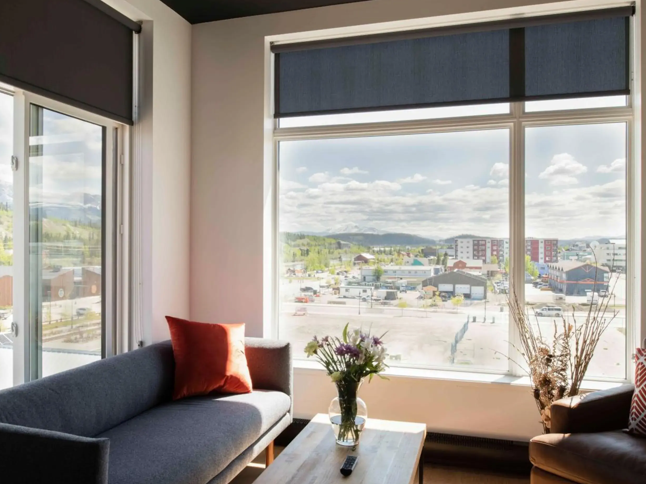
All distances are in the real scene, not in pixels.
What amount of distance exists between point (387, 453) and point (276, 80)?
280 centimetres

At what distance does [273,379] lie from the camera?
3.39m

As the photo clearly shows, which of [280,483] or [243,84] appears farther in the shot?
[243,84]

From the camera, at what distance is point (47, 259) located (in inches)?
116

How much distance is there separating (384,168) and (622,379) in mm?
2064

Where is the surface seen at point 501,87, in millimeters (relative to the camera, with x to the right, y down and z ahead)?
(1178, -1018, 3634)

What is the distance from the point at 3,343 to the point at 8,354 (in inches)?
2.8

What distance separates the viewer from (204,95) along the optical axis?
4051mm

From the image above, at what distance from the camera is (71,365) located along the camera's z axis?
3133mm

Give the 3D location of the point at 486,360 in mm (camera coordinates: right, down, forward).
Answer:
(1099, 804, 3685)

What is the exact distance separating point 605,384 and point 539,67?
6.77 feet

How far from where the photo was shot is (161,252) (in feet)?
12.0

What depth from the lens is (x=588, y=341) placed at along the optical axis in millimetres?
3473

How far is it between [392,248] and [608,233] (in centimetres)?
138

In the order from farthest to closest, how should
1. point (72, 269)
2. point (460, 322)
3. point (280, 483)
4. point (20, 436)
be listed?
point (460, 322), point (72, 269), point (280, 483), point (20, 436)

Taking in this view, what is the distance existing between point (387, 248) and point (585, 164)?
1.38 meters

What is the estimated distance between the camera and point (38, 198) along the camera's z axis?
2.90 meters

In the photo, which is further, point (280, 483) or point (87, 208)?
point (87, 208)

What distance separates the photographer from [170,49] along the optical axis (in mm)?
3780

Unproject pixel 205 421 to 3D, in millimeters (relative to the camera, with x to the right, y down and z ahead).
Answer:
(-588, 901, 2675)

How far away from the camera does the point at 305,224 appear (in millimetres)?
4071

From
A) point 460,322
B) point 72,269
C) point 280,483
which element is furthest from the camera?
point 460,322
